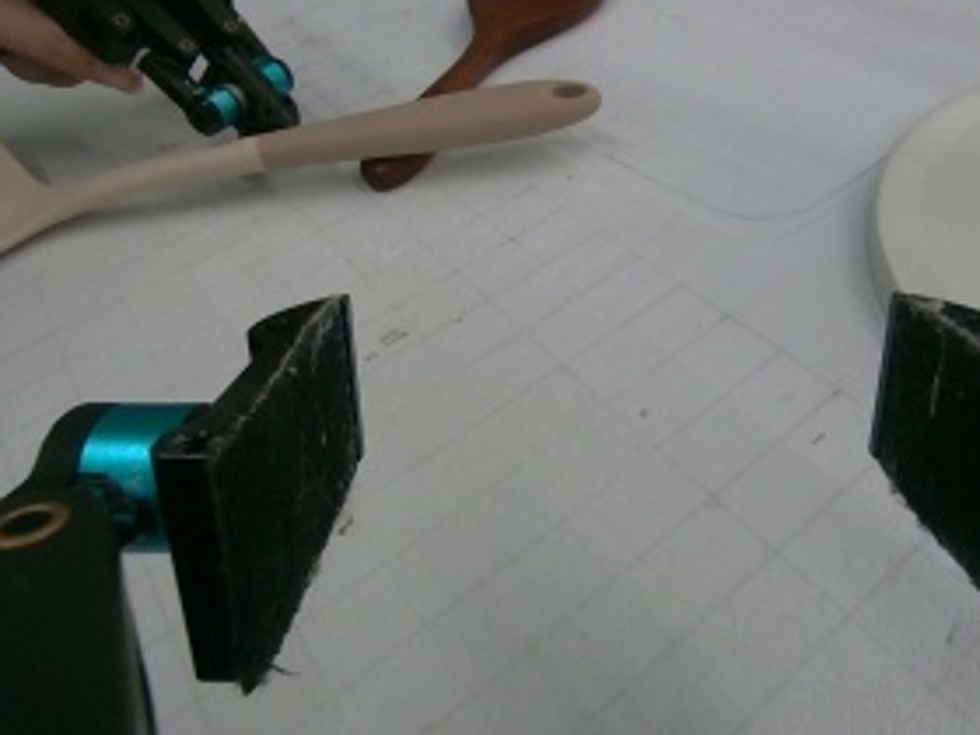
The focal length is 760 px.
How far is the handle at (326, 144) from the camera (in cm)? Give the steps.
Actual span ≈ 22.3 cm
Opposite edges: (60, 191), (601, 96)
Apparent span = √((601 - 60)² + (191 - 96)²) = 549 px
Distance from the camera = focal length × actual span / apparent span = 760 × 22.3 / 549 = 30.9 cm
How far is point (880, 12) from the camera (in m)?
0.35
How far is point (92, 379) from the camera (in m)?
0.24
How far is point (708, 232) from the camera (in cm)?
25.5
